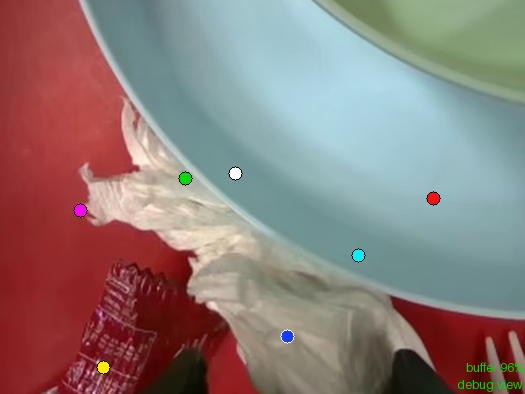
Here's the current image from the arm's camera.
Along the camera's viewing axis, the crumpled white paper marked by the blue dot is 10.2 cm out.
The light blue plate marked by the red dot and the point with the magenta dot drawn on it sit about 8.4 cm from each other.
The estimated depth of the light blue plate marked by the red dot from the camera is 11.1 cm.
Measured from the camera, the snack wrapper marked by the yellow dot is 11.3 cm away.
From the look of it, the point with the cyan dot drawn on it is 10.5 cm from the camera.
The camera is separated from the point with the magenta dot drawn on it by 13.2 cm.
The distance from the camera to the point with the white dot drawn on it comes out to 10.8 cm.
